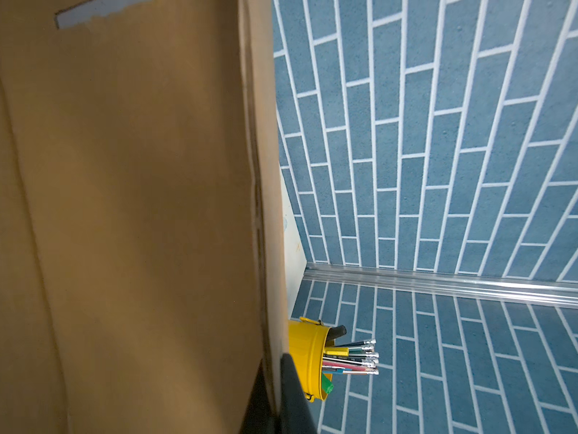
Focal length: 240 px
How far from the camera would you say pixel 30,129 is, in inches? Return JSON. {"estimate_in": 5.0}
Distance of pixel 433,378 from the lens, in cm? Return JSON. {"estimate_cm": 46.7}
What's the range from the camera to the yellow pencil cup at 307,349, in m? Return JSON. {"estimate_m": 0.352}
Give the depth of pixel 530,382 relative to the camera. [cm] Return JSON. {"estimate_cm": 43.6}
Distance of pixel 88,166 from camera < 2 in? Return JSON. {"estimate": false}
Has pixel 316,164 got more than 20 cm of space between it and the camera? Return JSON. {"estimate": true}
